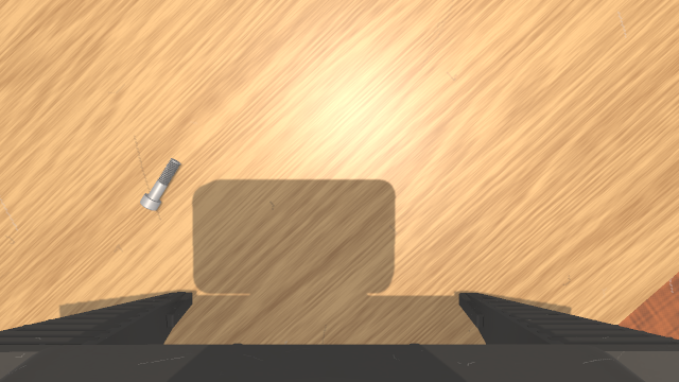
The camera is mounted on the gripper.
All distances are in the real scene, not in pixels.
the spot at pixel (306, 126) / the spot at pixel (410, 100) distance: 0.038 metres
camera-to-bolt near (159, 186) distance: 0.153 metres
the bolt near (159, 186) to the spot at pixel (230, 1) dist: 0.069 metres
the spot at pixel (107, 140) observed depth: 0.157 metres
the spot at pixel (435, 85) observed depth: 0.156 metres
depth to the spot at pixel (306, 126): 0.157 metres
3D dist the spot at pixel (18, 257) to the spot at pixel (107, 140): 0.054 metres
